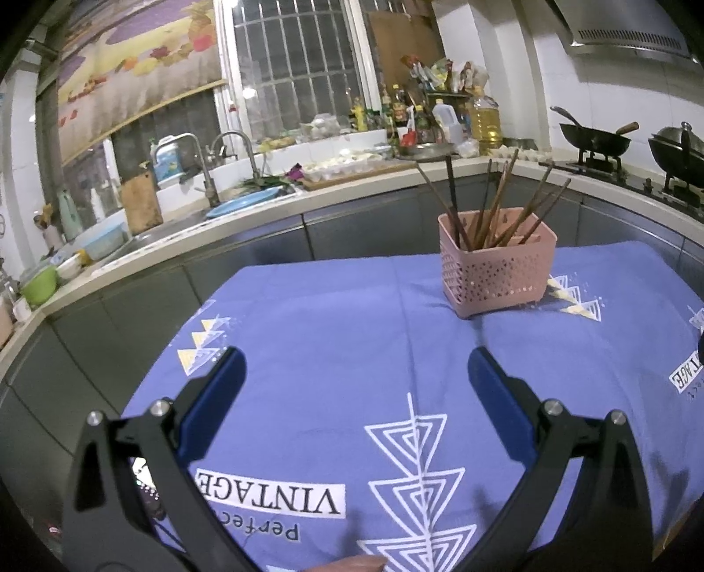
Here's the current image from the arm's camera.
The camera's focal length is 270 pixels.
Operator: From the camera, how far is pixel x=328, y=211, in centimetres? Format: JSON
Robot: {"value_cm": 75.6}
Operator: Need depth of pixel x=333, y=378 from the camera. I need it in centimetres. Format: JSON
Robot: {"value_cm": 30.5}
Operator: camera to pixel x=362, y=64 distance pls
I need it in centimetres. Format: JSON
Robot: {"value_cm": 109.8}
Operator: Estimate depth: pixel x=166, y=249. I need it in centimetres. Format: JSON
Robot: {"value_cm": 62.6}
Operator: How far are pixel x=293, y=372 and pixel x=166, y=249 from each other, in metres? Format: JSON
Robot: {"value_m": 0.586}
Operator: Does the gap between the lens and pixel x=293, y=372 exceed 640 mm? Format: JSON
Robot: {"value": false}
